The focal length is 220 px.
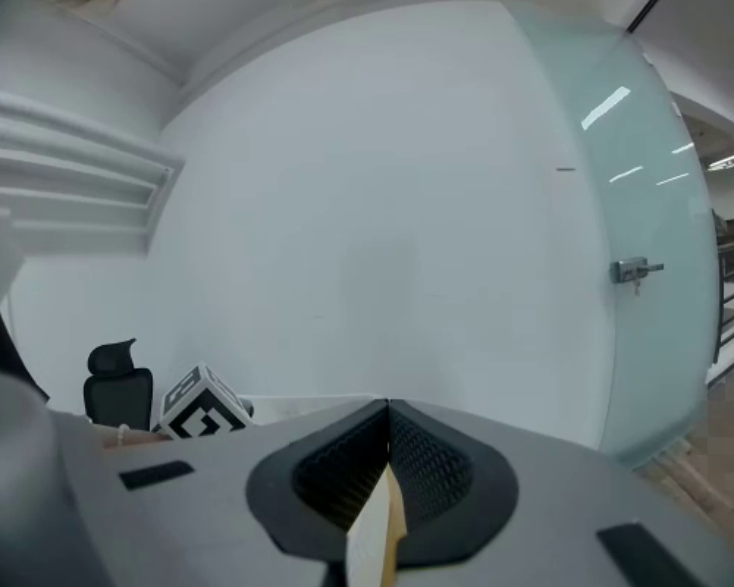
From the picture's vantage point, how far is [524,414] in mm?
699

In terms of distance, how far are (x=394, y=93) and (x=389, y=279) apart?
0.765m

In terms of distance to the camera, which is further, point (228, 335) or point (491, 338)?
point (228, 335)

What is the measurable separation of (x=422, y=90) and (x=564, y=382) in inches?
51.32

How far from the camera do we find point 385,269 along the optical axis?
2.590ft

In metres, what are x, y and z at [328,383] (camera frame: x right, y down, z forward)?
(-0.166, 0.375, 0.894)

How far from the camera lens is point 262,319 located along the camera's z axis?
0.954 m

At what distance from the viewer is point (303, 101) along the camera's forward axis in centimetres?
81.1

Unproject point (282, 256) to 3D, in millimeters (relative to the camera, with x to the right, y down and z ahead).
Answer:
(-351, -153, 895)

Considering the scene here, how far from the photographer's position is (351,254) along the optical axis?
817mm

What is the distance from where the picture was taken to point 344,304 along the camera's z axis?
2.764 feet

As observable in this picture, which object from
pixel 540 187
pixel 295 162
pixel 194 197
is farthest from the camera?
pixel 194 197

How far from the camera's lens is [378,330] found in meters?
0.818

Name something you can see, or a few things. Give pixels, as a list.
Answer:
- frosted glass door (658,242)

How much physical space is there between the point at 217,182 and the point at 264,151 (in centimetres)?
31.5

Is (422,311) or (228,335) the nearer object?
(422,311)

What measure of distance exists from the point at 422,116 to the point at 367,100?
24.3 cm

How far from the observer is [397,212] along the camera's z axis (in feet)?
2.488
